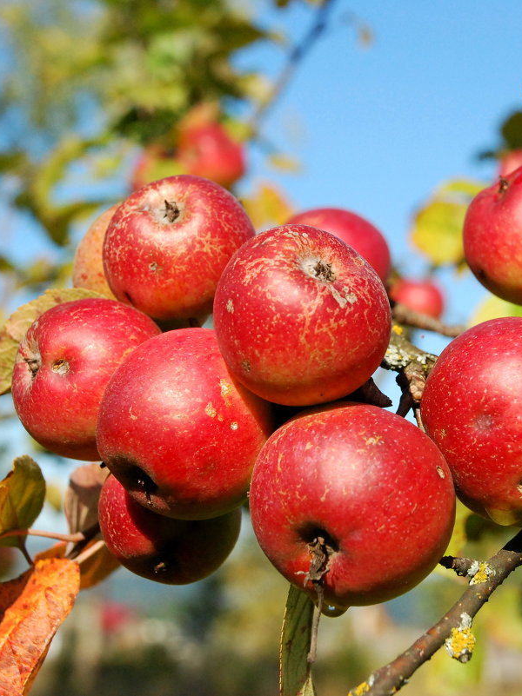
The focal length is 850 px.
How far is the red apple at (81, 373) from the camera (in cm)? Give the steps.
Endpoints: (111, 300), (42, 446)
Actual size ≈ 5.4 cm
Apparent size = sqrt((111 - 42)^2 + (446 - 300)^2) = 161 px
Distance = focal length * actual size / apparent size = 850 * 5.4 / 161 = 28.5 cm
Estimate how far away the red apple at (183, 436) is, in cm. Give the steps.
Endpoints: (186, 328), (186, 520)
Actual size ≈ 5.8 cm
Apparent size = 520 - 328 = 192 px
Distance = focal length * actual size / apparent size = 850 * 5.8 / 192 = 25.7 cm
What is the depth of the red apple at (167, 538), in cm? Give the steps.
Endpoints: (98, 505), (237, 542)
Actual size ≈ 5.0 cm
Apparent size = sqrt((237 - 98)^2 + (542 - 505)^2) = 144 px
Distance = focal length * actual size / apparent size = 850 * 5.0 / 144 = 29.5 cm
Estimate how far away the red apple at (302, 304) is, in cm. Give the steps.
Endpoints: (301, 224), (301, 406)
Actual size ≈ 5.3 cm
Apparent size = 406 - 224 = 182 px
Distance = focal length * actual size / apparent size = 850 * 5.3 / 182 = 24.8 cm
